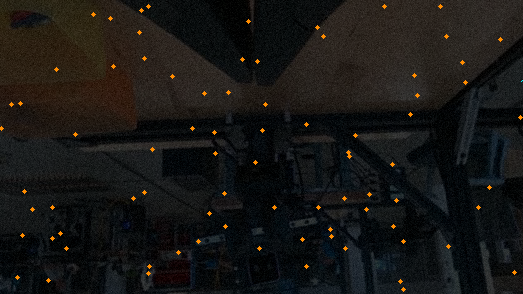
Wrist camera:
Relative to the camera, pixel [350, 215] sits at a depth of 95.5 inches.
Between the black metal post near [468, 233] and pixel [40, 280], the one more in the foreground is the black metal post near [468, 233].
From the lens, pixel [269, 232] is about 21.9 inches away.
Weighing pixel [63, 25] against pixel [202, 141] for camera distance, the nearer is pixel [63, 25].
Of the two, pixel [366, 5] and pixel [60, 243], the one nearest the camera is pixel [366, 5].
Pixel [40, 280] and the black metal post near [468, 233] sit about 215.1 inches from each other.
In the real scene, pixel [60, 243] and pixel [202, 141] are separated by 189.1 inches, point to point.
